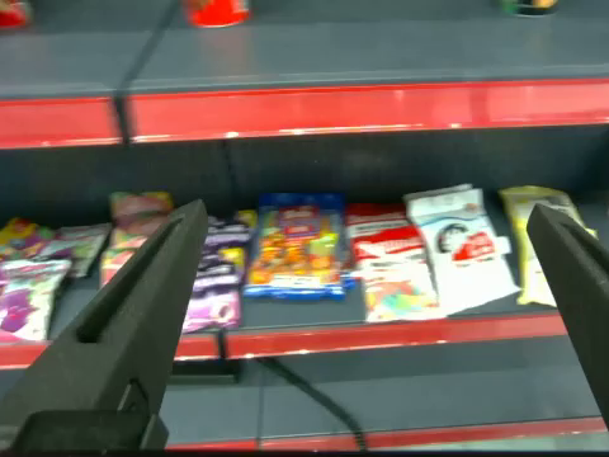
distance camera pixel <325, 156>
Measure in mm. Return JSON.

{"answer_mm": 786}

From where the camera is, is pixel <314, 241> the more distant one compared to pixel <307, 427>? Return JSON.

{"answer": false}

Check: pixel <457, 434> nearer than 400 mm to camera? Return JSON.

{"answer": false}

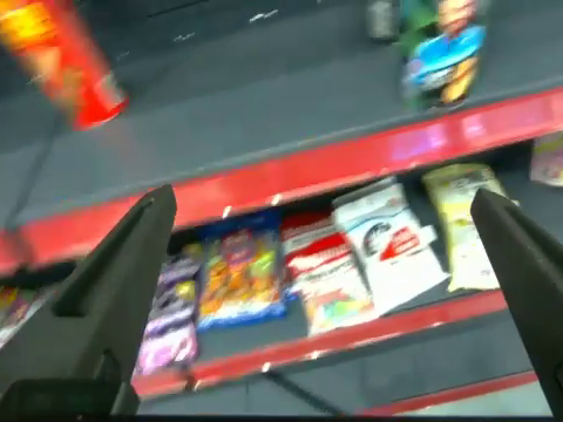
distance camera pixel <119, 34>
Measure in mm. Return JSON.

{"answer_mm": 547}

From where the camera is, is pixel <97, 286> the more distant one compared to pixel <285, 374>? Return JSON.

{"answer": false}

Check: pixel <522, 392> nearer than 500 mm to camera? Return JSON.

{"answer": false}

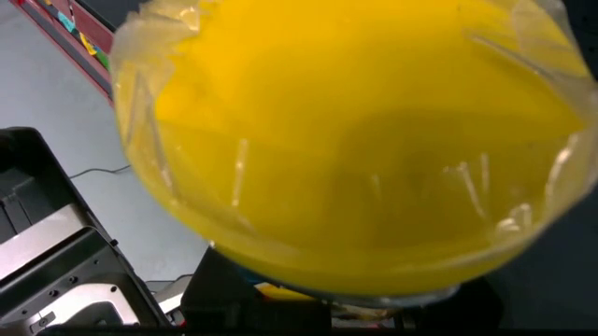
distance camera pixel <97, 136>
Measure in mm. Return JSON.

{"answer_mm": 1443}

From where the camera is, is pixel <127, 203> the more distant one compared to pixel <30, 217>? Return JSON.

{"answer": true}

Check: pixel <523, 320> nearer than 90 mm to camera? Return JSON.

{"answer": false}

